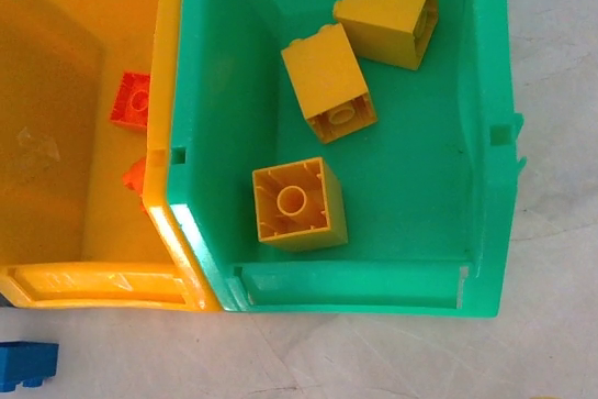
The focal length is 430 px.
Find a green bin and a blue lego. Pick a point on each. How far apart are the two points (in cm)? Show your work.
Green bin: pixel (439, 181), depth ≈ 21.2 cm
Blue lego: pixel (24, 365), depth ≈ 23.8 cm
Difference in the image plane ≈ 24.5 cm
Depth difference = 23.8 − 21.2 = 2.6 cm
Distance = √(difference in the image plane² + depth difference²) = √(24.5² + 2.6²) = 24.6 cm
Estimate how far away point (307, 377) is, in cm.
21.9
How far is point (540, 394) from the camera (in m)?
0.192
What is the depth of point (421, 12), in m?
0.195
